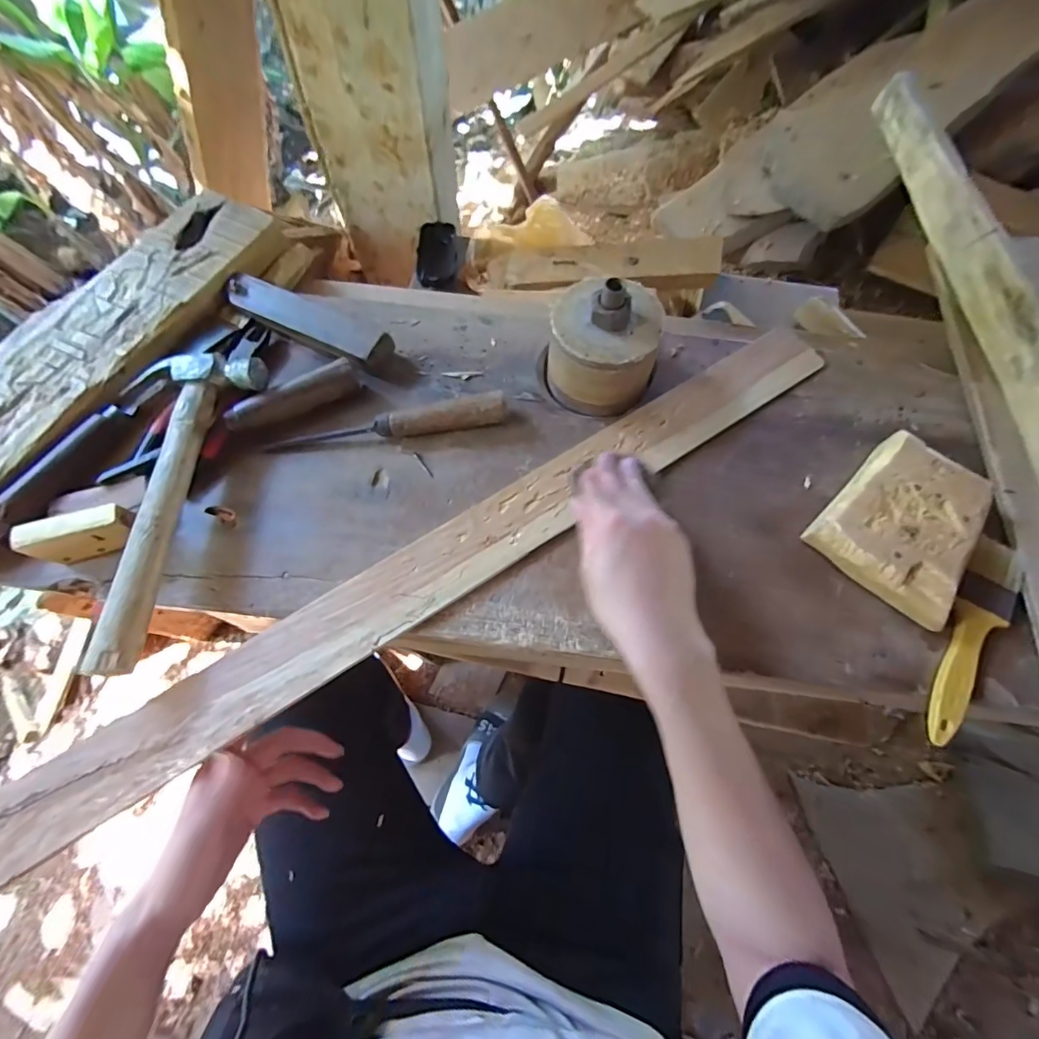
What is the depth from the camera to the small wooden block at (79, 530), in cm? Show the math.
Edges: (9, 546), (133, 519)
Real size across the view ≈ 10.6 cm
Apparent size = sqrt((133 - 9)^2 + (546 - 519)^2) = 127 px
Focal length ≈ 470 px
Distance = focal length * real size / apparent size = 470 * 10.6 / 127 = 39.2 cm
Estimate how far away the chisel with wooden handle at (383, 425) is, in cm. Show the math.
Edges: (266, 447), (509, 407)
Real size across the view ≈ 23.0 cm
Apparent size = sqrt((509 - 266)^2 + (447 - 407)^2) = 246 px
Distance = focal length * real size / apparent size = 470 * 23.0 / 246 = 43.9 cm
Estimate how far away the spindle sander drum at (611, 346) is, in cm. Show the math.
Edges: (604, 278), (604, 416)
Real size across the view ≈ 12.8 cm
Apparent size = 416 - 278 = 138 px
Distance = focal length * real size / apparent size = 470 * 12.8 / 138 = 43.6 cm
